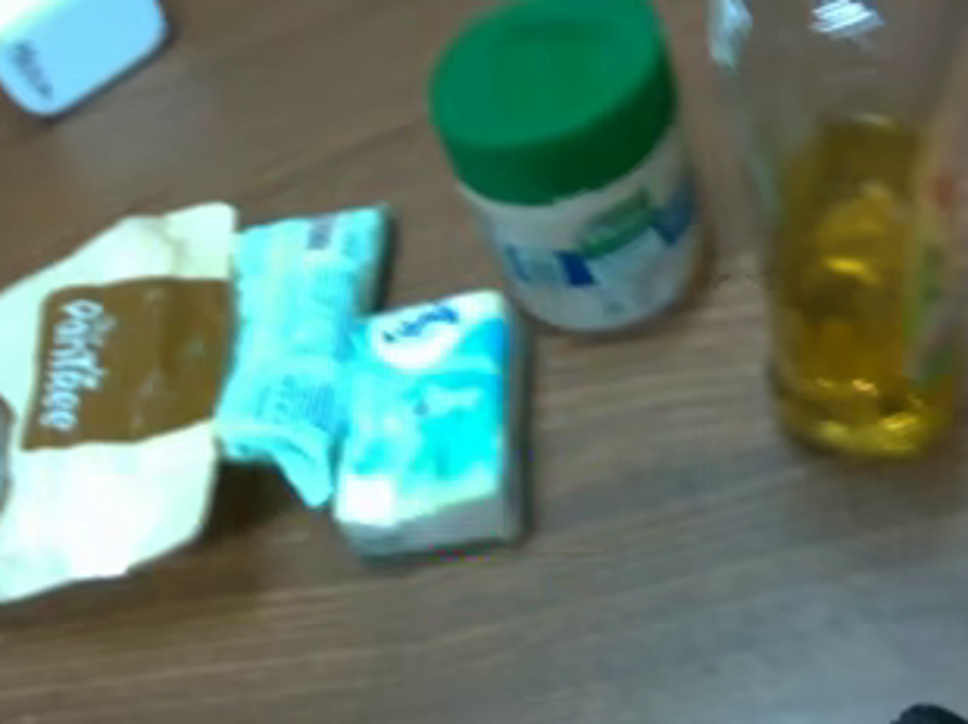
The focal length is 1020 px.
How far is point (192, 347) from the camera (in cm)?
33.5
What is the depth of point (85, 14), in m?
0.51
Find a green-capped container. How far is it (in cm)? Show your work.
Position in the image: (551, 79)
Endpoints: (460, 186), (679, 134)
Size in pixels = sqrt((679 - 460)^2 + (186 - 134)^2) = 225 px
True size: about 5.9 cm
Distance = focal length * true size / size in pixels = 1020 * 5.9 / 225 = 26.7 cm
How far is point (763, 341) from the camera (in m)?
0.29
